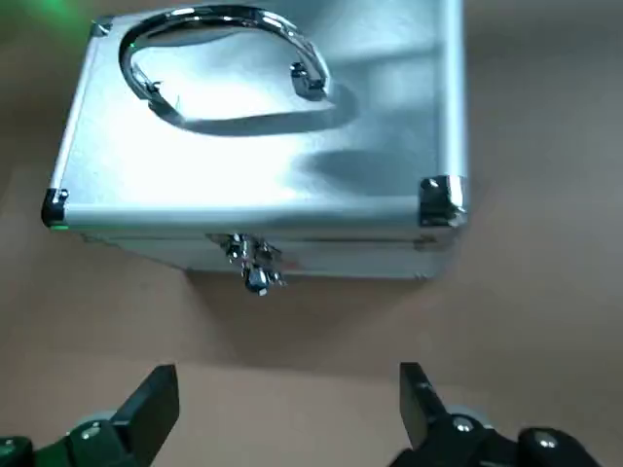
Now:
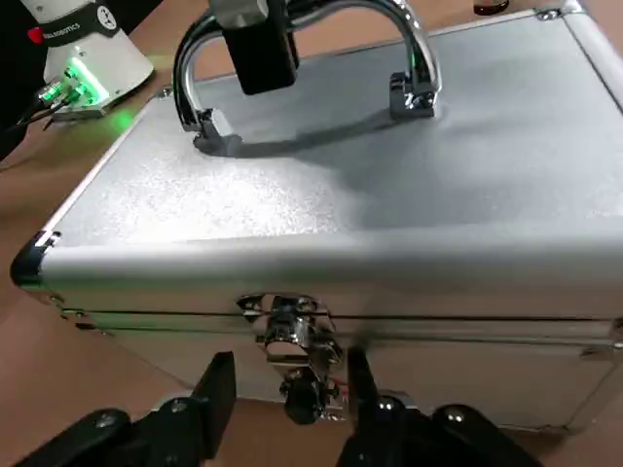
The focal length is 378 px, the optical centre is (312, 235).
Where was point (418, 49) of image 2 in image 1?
[311, 48]
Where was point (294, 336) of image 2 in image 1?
[243, 252]
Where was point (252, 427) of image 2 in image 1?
[228, 290]
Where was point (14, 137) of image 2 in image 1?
out of view
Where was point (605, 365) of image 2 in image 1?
[428, 251]
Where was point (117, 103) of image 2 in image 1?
out of view
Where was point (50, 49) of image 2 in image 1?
out of view
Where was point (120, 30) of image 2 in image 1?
out of view
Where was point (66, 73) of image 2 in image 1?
out of view
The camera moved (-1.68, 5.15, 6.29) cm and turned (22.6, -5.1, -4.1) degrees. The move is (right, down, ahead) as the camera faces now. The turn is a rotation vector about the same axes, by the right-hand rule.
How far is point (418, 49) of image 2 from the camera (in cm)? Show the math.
In image 1: (311, 48)
Lens distortion: small
With the camera's turn undone = (311, 48) rotated by (-22.6, 5.1, 4.1) degrees = (351, 211)
Shift in y = 211 - 49 = 162 px
Pixels from centre = 211 - 235 = -24 px
Depth = (focal length · move down - pixels from centre · move ahead) / shift = (378 · 5.15 - (-24) · 6.29) / 162 = (1946.7 - (-150.96)) / 162 = 2097.66 / 162 = 12.9 cm
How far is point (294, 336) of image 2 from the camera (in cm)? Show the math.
In image 1: (243, 252)
Lens distortion: small
With the camera's turn undone = (243, 252) rotated by (-22.6, 5.1, 4.1) degrees = (266, 407)
Shift in y = 407 - 336 = 71 px
Pixels from centre = 407 - 235 = 172 px
Depth = (focal length · move down - pixels from centre · move ahead) / shift = (378 · 5.15 - 172 · 6.29) / 71 = (1946.7 - 1081.88) / 71 = 864.82 / 71 = 12.2 cm
